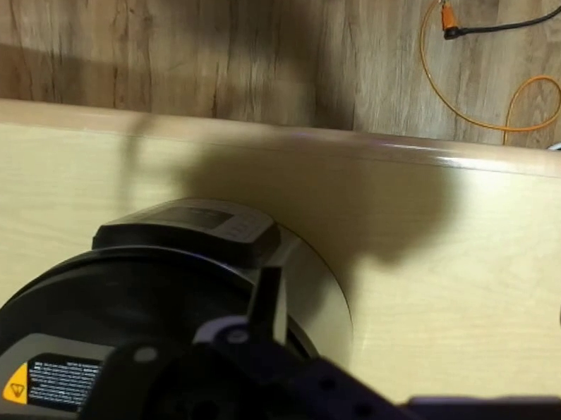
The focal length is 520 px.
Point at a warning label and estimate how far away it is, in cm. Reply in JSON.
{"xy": [51, 382], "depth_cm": 31.9}
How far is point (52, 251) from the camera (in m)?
0.588
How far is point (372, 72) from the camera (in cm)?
125.7
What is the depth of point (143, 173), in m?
0.560
